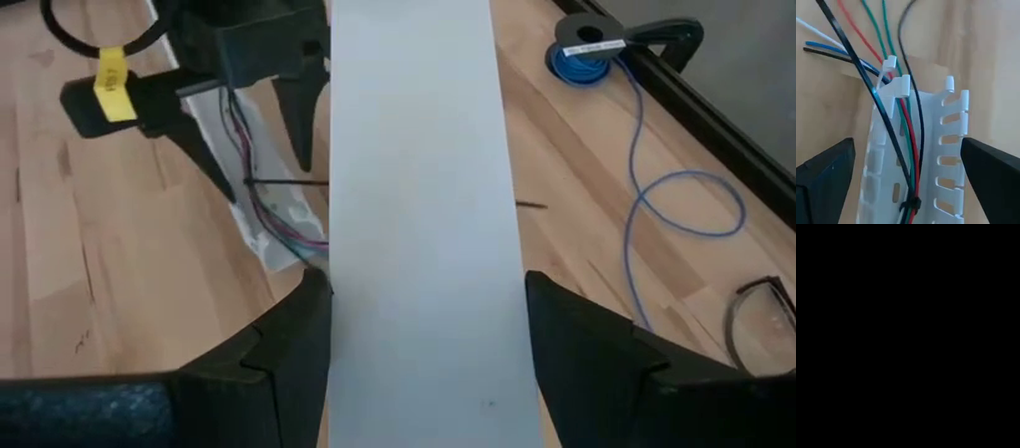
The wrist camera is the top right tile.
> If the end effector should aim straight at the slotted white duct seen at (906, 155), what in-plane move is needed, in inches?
left 0.0 inches; down 0.7 inches
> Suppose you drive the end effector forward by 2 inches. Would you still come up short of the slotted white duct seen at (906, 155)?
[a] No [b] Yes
a
